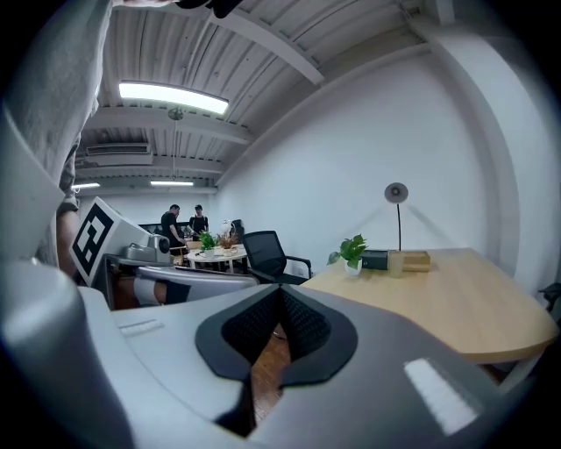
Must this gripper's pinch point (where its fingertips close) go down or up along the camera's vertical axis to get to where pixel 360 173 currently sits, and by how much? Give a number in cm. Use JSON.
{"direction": "up", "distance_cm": 49.1}

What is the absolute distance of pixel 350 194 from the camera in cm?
116.1

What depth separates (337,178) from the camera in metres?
1.239

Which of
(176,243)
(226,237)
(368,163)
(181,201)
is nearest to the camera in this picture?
(368,163)

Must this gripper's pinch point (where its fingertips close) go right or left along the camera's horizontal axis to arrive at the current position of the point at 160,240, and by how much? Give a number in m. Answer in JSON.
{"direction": "left", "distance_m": 0.135}

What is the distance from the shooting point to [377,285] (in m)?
0.462

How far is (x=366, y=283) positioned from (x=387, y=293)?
114mm

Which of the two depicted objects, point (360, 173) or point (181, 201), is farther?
point (181, 201)

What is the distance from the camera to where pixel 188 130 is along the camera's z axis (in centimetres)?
161.6

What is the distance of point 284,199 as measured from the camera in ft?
6.051

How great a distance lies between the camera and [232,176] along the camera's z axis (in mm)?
3196

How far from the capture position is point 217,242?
1.244 m

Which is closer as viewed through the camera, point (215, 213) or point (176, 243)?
point (176, 243)

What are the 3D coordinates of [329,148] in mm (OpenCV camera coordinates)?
(520, -780, 1274)

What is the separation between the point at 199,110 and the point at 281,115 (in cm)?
134.4

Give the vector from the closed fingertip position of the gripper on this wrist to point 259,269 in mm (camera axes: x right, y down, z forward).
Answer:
(-199, 408, 1103)

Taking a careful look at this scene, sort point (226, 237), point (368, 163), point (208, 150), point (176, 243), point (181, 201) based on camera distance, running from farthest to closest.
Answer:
point (181, 201) → point (208, 150) → point (176, 243) → point (226, 237) → point (368, 163)

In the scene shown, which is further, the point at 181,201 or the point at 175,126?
the point at 181,201

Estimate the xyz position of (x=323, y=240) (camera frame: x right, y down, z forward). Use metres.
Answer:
(0.475, 0.214, 1.408)

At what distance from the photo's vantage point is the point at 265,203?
7.185ft

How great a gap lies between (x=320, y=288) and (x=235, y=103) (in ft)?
8.199

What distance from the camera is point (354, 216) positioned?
1144mm

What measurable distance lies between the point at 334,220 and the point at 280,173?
106.3 cm

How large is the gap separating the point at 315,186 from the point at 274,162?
854 millimetres

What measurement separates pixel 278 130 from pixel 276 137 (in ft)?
0.374

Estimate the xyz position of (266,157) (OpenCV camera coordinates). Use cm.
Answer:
(-24.7, -107.8, 210.3)

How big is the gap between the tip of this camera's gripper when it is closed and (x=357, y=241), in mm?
648
